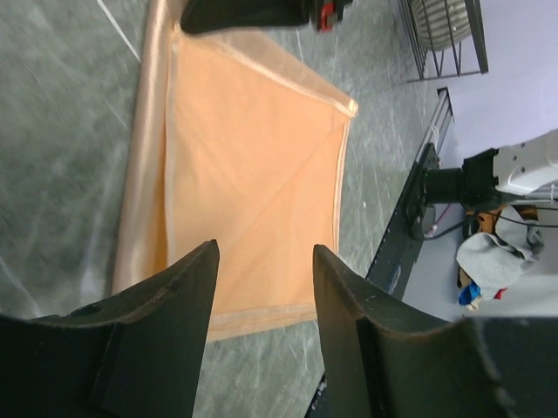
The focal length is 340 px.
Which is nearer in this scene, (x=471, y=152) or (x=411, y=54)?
(x=411, y=54)

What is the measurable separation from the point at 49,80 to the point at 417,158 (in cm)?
57.1

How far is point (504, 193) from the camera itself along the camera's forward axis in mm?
498

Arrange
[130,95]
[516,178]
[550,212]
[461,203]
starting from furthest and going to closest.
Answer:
[550,212] > [461,203] > [516,178] > [130,95]

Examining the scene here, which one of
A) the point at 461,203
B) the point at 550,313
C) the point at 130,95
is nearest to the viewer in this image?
the point at 130,95

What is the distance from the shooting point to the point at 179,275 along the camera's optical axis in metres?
0.102

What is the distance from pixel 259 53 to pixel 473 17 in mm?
343

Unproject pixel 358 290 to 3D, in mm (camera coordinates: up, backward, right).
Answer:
(-21, -92, 22)

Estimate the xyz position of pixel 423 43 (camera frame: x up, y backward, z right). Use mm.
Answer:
(256, -515, 222)

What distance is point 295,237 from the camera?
1.079 feet

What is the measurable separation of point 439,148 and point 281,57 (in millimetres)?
514

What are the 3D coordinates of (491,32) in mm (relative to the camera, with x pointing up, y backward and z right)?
(346, -654, 414)

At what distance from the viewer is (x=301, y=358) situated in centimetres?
34.2

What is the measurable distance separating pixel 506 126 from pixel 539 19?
0.723 feet

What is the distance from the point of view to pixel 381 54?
0.494m

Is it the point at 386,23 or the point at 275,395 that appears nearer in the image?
the point at 275,395

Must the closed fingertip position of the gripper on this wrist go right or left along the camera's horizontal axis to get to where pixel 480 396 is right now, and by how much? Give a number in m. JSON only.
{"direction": "right", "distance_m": 0.025}

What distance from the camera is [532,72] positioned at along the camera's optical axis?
667 millimetres

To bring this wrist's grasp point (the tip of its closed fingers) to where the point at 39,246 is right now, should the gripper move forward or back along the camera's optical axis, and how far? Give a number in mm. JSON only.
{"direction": "forward", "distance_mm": 22}

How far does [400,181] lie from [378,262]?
14.8cm

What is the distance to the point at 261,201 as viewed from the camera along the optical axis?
293mm

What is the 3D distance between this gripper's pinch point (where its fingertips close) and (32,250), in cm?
11.8

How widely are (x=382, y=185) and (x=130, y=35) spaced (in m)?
0.381

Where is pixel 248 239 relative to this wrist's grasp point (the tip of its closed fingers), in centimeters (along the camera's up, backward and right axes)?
(-0.5, -13.1, -1.8)

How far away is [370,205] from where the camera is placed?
464 mm

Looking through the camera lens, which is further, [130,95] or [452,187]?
[452,187]

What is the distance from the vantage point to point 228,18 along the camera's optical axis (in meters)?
0.215
